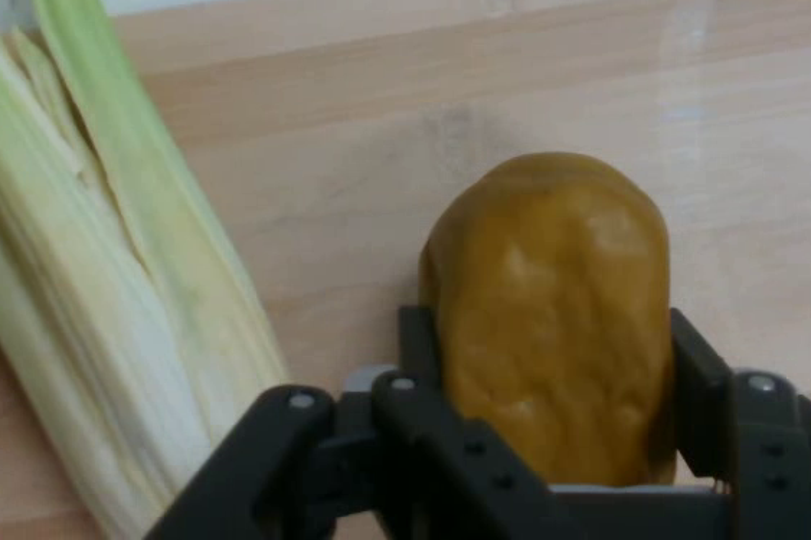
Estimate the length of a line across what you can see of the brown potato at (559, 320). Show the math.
True span ≈ 4.1 cm
Opposite edges: (435, 325), (668, 316)
Span in the image = √((668 − 435)² + (325 − 316)²) = 233 px
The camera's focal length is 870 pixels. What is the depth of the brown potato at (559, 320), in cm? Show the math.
Distance from the camera = focal length × true span ÷ span in the image = 870 × 4.1 ÷ 233 = 15.3 cm
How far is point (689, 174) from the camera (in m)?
0.248
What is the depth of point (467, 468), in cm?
10.4
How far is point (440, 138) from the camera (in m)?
0.251
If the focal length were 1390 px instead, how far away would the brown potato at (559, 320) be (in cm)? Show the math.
Distance from the camera = focal length × true span ÷ span in the image = 1390 × 4.1 ÷ 233 = 24.5 cm
